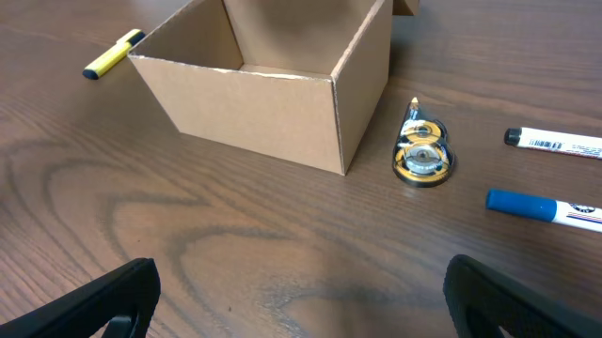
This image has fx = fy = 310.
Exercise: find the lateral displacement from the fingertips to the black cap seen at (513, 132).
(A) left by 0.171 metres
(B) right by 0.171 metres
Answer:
B
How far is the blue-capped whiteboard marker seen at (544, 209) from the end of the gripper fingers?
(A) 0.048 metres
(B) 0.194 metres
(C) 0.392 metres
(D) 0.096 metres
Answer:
B
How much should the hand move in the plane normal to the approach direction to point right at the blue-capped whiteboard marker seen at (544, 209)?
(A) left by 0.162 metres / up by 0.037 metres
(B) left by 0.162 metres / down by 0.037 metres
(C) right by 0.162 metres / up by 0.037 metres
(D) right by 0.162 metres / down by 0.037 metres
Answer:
D
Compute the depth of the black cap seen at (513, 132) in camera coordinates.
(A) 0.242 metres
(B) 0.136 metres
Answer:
A
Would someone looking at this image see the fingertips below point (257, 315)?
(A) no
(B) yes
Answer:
A
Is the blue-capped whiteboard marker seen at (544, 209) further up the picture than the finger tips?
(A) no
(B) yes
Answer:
B
